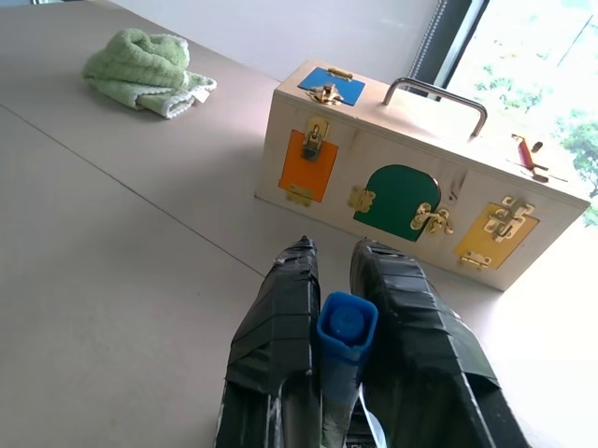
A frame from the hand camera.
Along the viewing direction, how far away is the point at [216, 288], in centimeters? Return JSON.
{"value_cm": 31.4}
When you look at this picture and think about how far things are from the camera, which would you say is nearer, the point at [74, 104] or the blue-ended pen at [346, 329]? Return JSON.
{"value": "blue-ended pen at [346, 329]"}
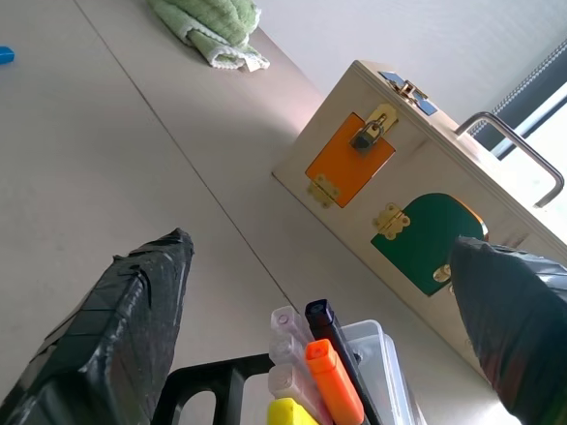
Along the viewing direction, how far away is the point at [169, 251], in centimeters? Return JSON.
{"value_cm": 8.6}
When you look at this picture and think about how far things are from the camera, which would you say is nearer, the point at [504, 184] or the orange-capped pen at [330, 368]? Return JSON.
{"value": "orange-capped pen at [330, 368]"}
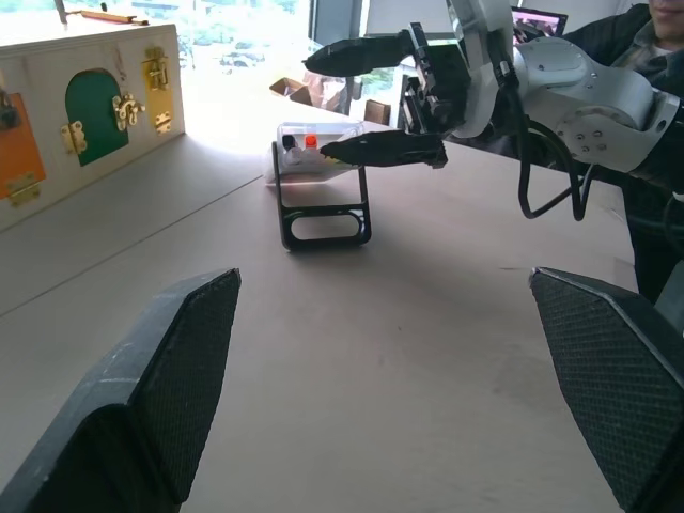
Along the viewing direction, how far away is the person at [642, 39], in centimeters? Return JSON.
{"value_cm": 89.0}
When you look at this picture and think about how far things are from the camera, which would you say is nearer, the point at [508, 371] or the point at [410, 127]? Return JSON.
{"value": "point at [508, 371]"}
